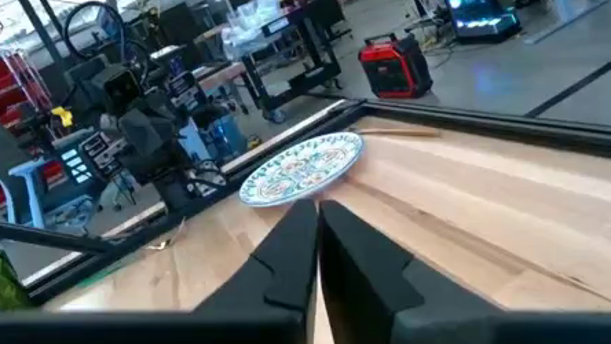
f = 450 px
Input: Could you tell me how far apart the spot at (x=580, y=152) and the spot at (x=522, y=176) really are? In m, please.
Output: 0.058 meters
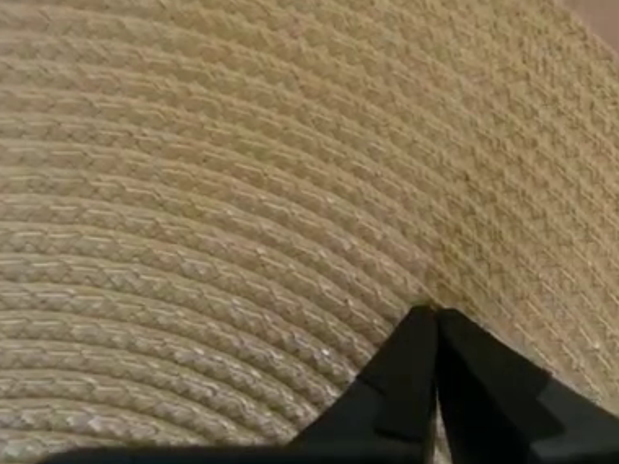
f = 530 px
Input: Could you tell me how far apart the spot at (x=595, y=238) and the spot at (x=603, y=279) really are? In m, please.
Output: 0.007 meters
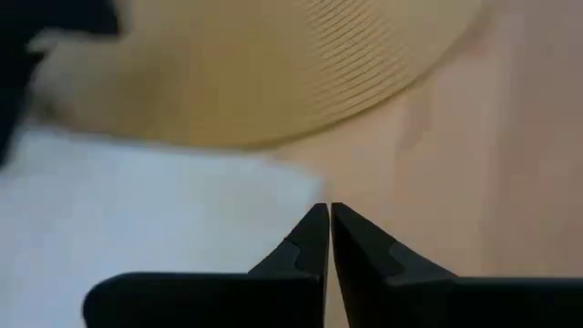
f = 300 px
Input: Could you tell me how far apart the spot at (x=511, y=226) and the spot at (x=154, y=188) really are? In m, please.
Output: 0.188 meters
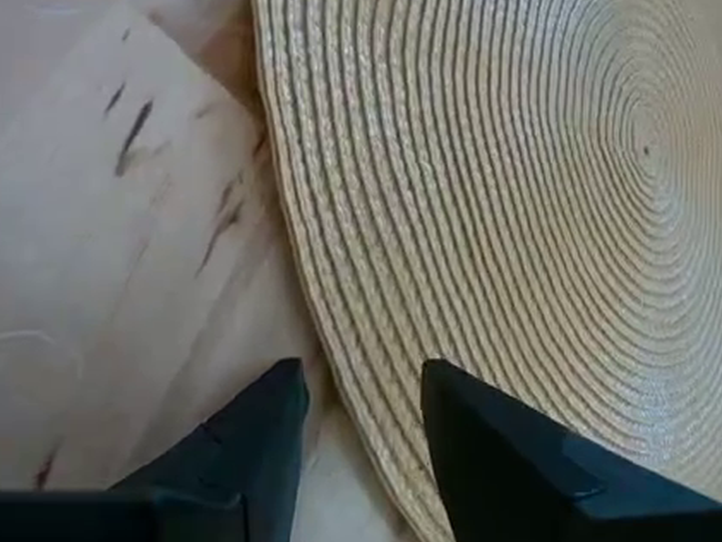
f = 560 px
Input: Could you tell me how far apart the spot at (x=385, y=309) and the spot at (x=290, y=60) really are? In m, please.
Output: 0.053 meters
